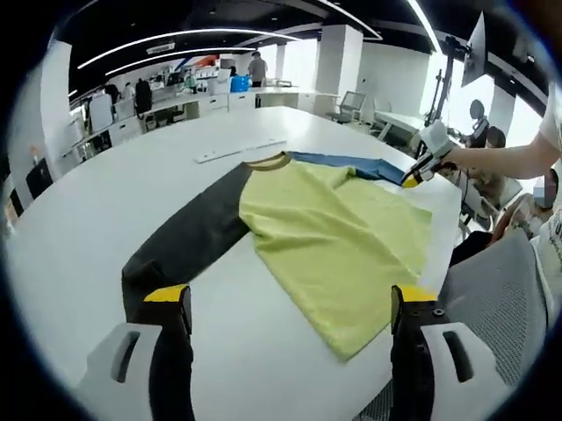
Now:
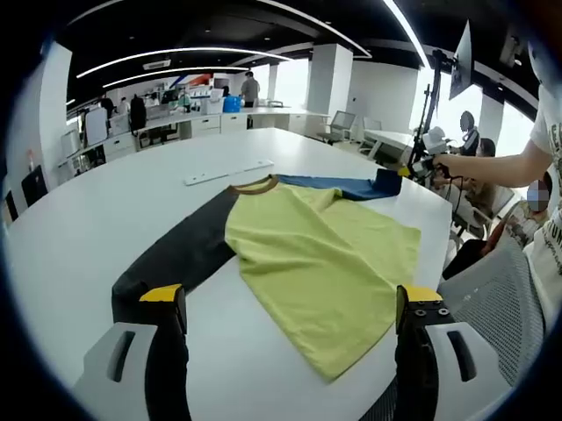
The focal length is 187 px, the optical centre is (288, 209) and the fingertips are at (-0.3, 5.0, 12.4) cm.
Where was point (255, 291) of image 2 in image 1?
[271, 267]
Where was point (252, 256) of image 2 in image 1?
[268, 231]
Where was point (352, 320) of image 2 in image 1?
[368, 299]
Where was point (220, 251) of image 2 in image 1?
[235, 227]
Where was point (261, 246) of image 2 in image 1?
[276, 221]
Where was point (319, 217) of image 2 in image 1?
[333, 194]
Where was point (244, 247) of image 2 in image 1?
[259, 222]
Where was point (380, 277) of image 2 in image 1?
[396, 257]
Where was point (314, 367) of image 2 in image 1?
[329, 346]
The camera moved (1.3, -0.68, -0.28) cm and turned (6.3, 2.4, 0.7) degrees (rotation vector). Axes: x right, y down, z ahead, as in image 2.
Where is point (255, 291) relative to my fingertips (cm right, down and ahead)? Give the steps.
In image 1: (271, 267)
Lens distortion: small
Without the rotation = (271, 267) rotated by (-6.3, -2.4, -0.7) degrees = (263, 291)
Shift in x = 263 - 255 = 8 px, too small to triangulate
Depth ~ 22.4 cm
Right of the camera ~ -4.3 cm
Down from the camera ~ 10.8 cm
Offset = (right, down, depth) - fingertips = (-4.3, 10.8, 22.4) - (-0.3, 5.0, 12.4) = (-4.0, 5.8, 10.0) cm
Between the fingers? no
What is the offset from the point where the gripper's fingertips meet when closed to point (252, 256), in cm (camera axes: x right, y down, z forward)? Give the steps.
In image 1: (268, 231)
Lens distortion: small
Without the rotation = (268, 231) rotated by (-6.3, -2.4, -0.7) degrees = (260, 253)
Shift in x = 260 - 252 = 8 px, too small to triangulate
Depth ~ 26.7 cm
Right of the camera ~ -5.4 cm
Down from the camera ~ 7.0 cm
Offset = (right, down, depth) - fingertips = (-5.4, 7.0, 26.7) - (-0.3, 5.0, 12.4) = (-5.1, 2.0, 14.3) cm
Between the fingers? no
